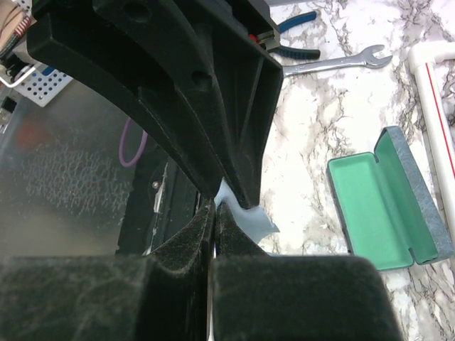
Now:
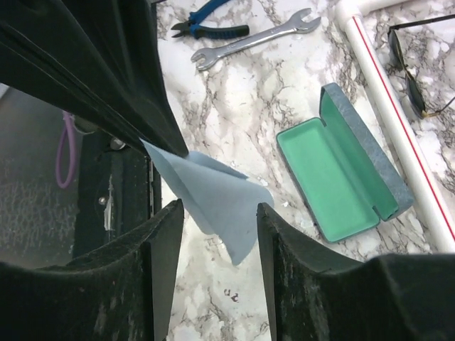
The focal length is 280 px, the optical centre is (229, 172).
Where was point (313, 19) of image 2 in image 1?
[384, 56]
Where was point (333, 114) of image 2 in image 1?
[388, 153]
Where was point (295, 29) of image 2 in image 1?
[365, 63]
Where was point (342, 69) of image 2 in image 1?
[404, 110]
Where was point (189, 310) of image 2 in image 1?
hidden
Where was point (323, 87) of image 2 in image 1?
[385, 128]
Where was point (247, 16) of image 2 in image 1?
[320, 41]
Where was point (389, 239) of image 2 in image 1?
[419, 282]
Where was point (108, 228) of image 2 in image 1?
[156, 210]
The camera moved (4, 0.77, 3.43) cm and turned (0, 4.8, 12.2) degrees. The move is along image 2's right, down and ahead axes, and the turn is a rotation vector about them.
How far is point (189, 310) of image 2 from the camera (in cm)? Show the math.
In image 1: hidden, so can't triangulate
Depth by eye ~ 34.6 cm
